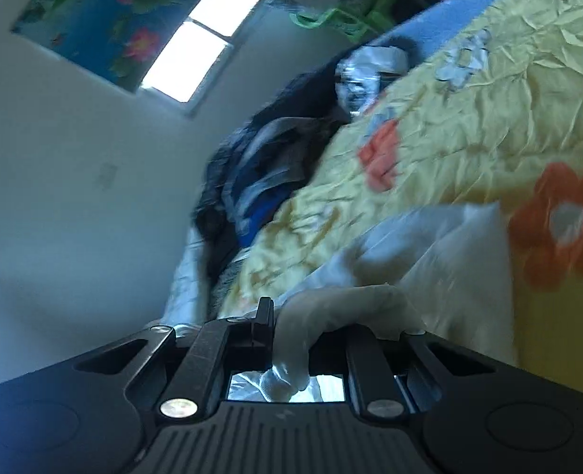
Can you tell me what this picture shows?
A black gripper holds a piece of pale cloth over a bed with a yellow floral cover, with dark clothes piled further back and a bright window behind.

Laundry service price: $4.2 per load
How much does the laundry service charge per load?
$4.2 per load

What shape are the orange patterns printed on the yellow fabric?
They are shaped like flowers with rounded petals.

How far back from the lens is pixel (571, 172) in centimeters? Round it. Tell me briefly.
20 cm or so.

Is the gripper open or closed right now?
It is mostly closed, pinching a fold of pale cloth.

